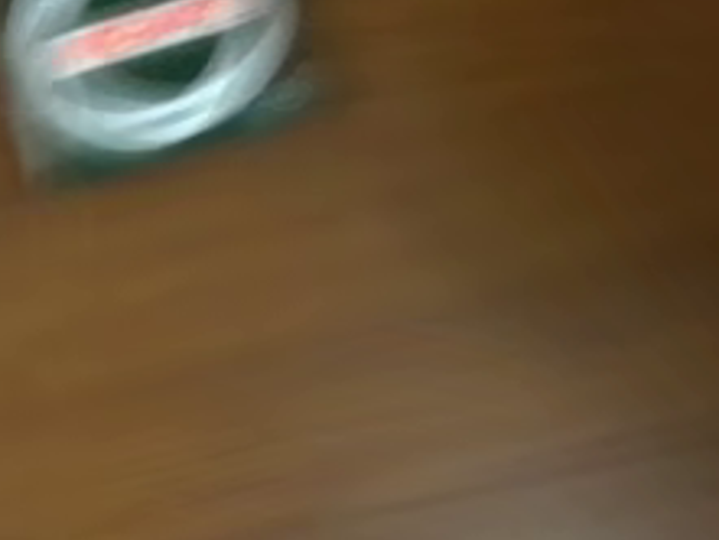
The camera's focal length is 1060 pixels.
the round disc seen at 154,27 observed depth = 252 millimeters
pixel 222,531 z distance from camera = 298 millimeters
pixel 388,157 depth estimate = 300 millimeters
pixel 122,89-to-pixel 603,235 depth gap = 68 millimeters
pixel 200,395 camera range = 292 millimeters
pixel 460,398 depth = 314 millimeters
range to pixel 470,14 = 302 millimeters
